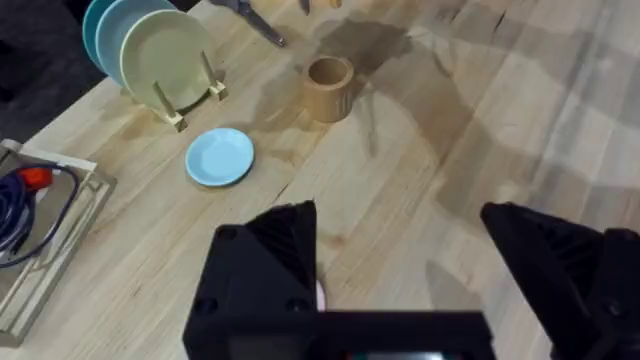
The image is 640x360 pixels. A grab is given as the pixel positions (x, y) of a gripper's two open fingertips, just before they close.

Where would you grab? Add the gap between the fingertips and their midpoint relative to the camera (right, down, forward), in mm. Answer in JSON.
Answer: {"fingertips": [[185, 176], [256, 143]], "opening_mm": 90, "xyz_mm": [-113, -28, 429]}

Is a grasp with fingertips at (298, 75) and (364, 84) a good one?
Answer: Yes

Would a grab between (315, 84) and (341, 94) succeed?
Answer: No

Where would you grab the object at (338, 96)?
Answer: [[295, 90], [361, 88]]

